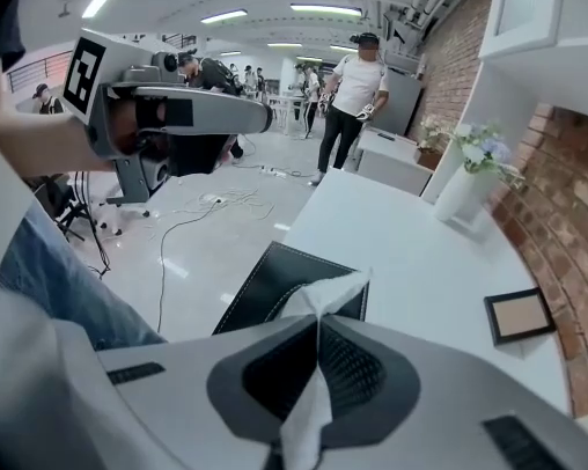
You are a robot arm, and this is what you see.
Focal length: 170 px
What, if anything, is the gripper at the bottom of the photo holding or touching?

The gripper is holding a white tissue.

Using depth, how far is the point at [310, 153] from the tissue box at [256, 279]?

3.02 meters.

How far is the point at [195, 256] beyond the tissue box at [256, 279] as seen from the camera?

1.09 meters.

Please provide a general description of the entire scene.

The photo shows a bright indoor space with a white tabletop in the foreground, on which there are a white vase of flowers, a dark-framed item and a black tissue box, with a gripper holding a white tissue. A second gripper device bearing a black-and-white marker is visible on the left, and a brick wall is on the right. In the background, a person in a white shirt and dark trousers stands near the furniture, with other people farther away and cables lying on the pale floor.

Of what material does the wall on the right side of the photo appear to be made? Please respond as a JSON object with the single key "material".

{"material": "brick"}

